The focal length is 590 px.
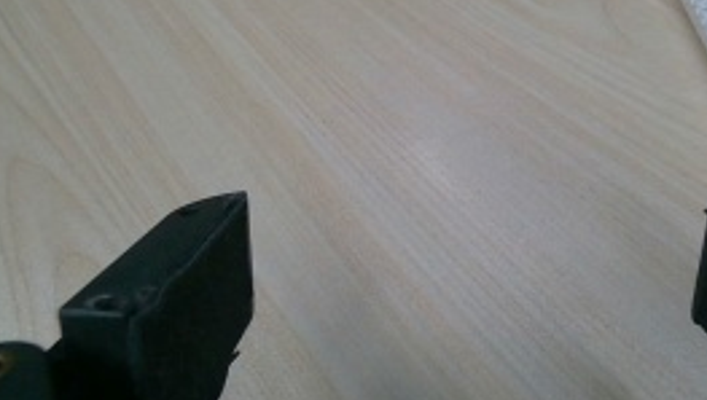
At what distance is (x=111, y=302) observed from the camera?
0.065 metres

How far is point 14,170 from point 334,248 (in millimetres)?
104

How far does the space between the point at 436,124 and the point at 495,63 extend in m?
0.030

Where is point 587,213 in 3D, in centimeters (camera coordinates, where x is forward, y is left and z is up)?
(14.2, -5.9, -0.3)

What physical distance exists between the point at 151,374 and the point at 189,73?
0.479ft

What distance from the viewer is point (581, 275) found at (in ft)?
0.437

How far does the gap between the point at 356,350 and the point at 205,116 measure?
0.090 m

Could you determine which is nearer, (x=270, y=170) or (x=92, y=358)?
(x=92, y=358)

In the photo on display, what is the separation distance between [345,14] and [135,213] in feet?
0.307

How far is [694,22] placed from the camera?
164 millimetres

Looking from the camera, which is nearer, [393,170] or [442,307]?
[442,307]

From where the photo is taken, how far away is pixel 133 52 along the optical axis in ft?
0.679

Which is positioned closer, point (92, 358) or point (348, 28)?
point (92, 358)

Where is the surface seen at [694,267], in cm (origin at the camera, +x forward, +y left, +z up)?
(12.9, -7.9, -1.6)

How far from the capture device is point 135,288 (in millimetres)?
68

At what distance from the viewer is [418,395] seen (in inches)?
4.94

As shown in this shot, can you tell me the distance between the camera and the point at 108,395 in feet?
0.216

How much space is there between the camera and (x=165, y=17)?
21.5cm

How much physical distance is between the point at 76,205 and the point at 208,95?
5.0cm

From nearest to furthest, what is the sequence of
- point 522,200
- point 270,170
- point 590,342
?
1. point 590,342
2. point 522,200
3. point 270,170

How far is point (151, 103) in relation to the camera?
191 mm

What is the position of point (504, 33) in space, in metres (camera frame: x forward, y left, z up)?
(0.182, -0.048, 0.054)

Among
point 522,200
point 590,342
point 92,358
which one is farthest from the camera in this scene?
point 522,200
